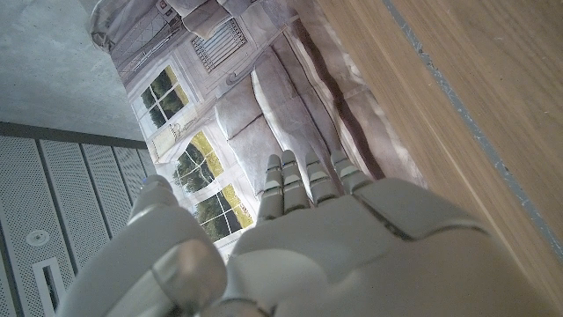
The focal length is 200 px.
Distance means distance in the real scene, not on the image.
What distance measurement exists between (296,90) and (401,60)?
28.4 cm

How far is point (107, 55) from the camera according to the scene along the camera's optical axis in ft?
3.32

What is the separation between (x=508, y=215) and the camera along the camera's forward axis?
310 millimetres

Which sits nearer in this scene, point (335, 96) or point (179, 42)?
point (335, 96)

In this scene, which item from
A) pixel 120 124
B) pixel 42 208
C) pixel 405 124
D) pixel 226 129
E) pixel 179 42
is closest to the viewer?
pixel 405 124

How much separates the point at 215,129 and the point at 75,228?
42.41 inches

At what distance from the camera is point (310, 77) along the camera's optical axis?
596 mm

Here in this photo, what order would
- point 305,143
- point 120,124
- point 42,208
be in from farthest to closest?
point 120,124
point 42,208
point 305,143

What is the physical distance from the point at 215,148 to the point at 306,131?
0.31m

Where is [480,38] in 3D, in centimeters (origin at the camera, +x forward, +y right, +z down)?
(22.1, 22.9, -12.8)

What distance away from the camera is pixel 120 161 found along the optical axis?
4.918 ft

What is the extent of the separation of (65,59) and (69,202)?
0.70 m

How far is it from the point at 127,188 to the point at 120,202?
0.12m

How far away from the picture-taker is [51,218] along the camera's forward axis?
1007 millimetres

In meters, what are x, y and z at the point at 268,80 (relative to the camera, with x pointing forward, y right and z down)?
(0.607, -0.025, -0.233)

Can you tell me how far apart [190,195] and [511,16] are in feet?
2.73

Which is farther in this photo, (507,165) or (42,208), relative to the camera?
(42,208)

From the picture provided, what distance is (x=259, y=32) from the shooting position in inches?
27.93

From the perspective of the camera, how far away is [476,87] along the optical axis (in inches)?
10.06

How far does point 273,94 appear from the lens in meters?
0.60

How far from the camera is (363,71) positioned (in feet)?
1.84

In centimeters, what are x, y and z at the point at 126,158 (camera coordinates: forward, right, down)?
(156.7, -120.0, -3.5)

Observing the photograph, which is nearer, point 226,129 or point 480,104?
point 480,104
